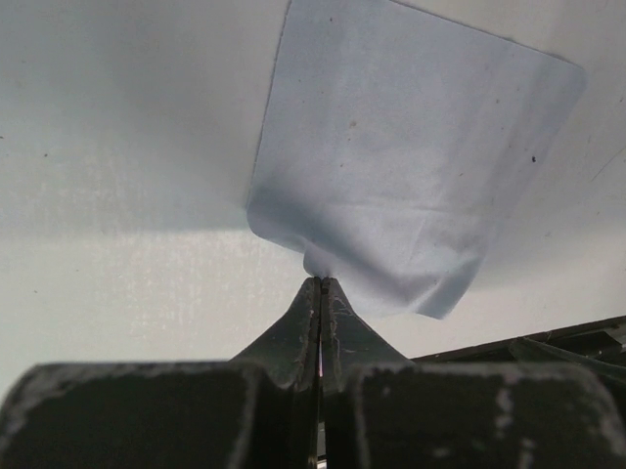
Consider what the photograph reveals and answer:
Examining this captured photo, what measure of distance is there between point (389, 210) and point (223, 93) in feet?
0.280

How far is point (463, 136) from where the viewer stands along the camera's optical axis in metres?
0.172

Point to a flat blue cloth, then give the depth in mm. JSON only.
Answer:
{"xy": [407, 166], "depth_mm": 171}

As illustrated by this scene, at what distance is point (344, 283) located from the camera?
195mm

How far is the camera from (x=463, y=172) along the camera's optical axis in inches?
7.24

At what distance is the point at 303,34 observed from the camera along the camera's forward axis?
0.423 ft

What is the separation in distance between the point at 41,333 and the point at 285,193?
10.2 cm

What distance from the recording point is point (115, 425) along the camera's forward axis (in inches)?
1.23

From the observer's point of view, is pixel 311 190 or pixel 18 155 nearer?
pixel 18 155

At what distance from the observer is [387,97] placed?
5.93 inches

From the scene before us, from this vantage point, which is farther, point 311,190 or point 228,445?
point 311,190

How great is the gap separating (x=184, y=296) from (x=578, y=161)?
200 mm

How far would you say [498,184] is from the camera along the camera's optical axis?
0.644ft

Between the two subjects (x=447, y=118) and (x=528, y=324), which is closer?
(x=447, y=118)

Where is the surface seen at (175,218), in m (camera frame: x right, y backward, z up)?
(-0.048, -0.147, 0.006)

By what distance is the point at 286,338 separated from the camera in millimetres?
90

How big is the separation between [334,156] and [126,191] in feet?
0.237

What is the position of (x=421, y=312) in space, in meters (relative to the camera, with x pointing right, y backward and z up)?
(0.059, -0.227, -0.042)
